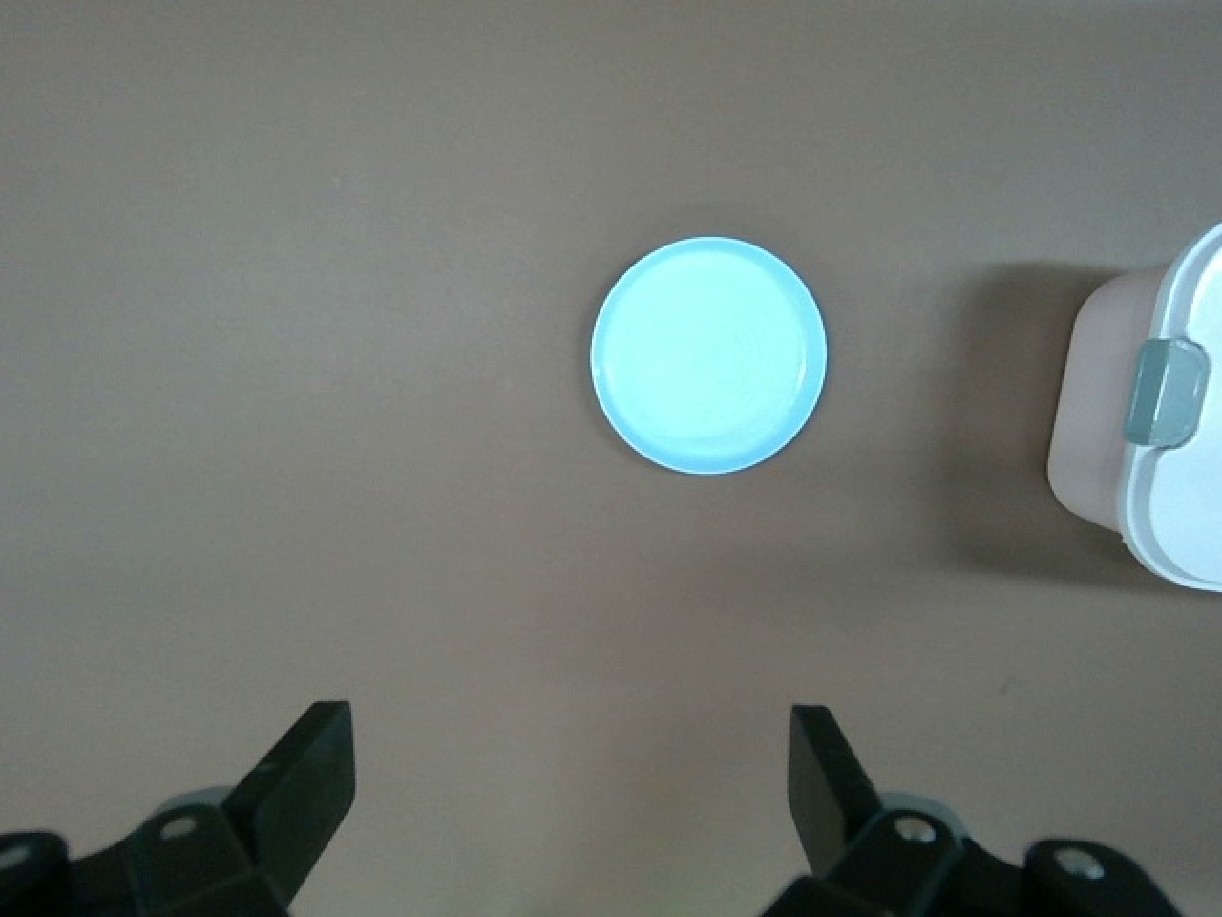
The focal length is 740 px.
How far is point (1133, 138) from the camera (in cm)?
57.6
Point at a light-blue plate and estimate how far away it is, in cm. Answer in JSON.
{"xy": [709, 356], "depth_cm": 59.7}
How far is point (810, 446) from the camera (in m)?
0.611
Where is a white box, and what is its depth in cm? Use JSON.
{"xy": [1169, 440], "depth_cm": 45.0}
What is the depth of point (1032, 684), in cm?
63.5
